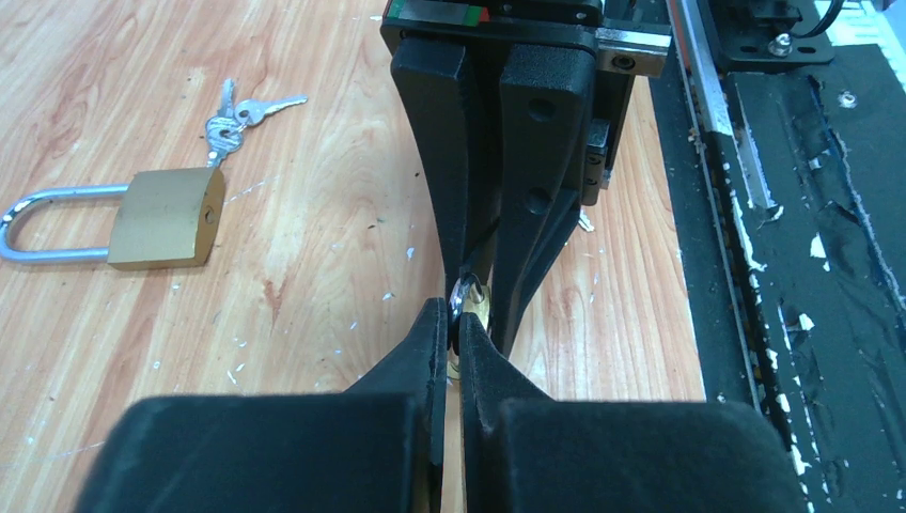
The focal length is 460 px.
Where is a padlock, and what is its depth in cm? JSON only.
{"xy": [168, 214], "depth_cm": 23.1}
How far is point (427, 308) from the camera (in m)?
0.140
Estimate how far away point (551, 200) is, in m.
0.143
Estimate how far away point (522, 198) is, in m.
0.145
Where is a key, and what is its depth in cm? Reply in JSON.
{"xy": [224, 138], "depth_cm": 27.2}
